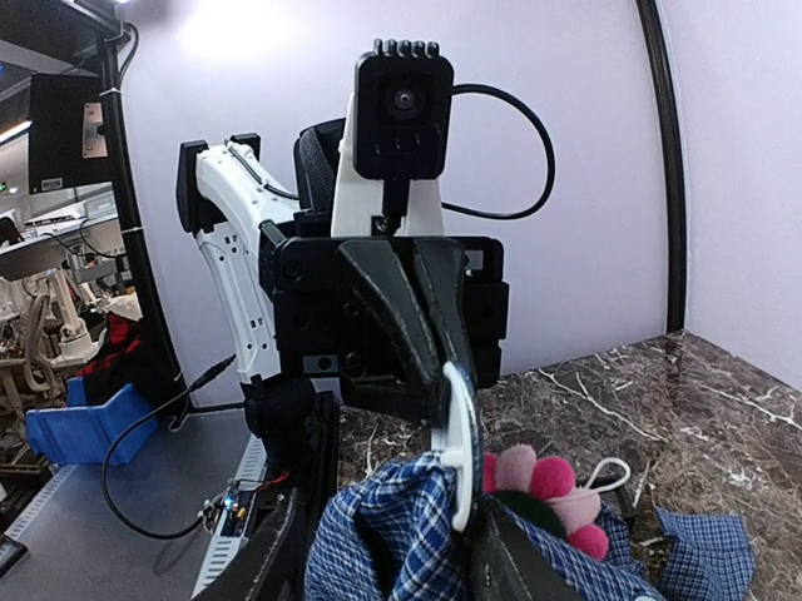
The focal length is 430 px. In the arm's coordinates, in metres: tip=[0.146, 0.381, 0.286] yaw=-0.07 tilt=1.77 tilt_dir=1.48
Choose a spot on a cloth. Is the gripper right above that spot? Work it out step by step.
Cloth: at (410, 557)
Where the gripper would land: (391, 522)
Gap right in the picture ≈ 0.004 m
Gap up in the picture ≈ -0.012 m
Picture right, in the arm's axes = (cos(yaw), sin(yaw)) = (cos(-0.07), sin(-0.07)) = (0.998, -0.070)
Picture up, in the arm's axes = (-sin(yaw), cos(yaw)) = (0.070, 0.998)
Move = gap right × picture right + gap up × picture up = 0.004 × (0.998, -0.070) + (-0.012) × (0.070, 0.998) = (0.003, -0.012) m
Target = tip + move = (0.146, 0.381) + (0.003, -0.012) = (0.149, 0.369) m
Length of the move = √(0.003² + (-0.012)²) = 0.012 m
Lined up (within 0.02 m)? 0.012 < 0.02, so yes
